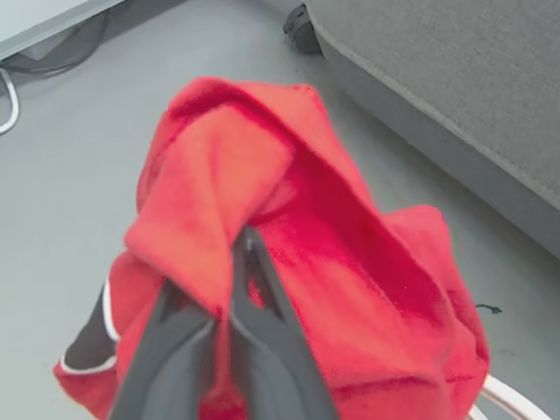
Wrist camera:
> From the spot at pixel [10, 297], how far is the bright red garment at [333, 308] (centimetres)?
44.9 centimetres
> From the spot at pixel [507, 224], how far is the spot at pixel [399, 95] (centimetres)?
17.6 centimetres
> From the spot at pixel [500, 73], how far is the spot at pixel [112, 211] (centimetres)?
37.1 centimetres
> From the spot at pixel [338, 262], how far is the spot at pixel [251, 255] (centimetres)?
2.4 centimetres
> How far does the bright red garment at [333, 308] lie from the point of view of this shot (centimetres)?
10.3 centimetres
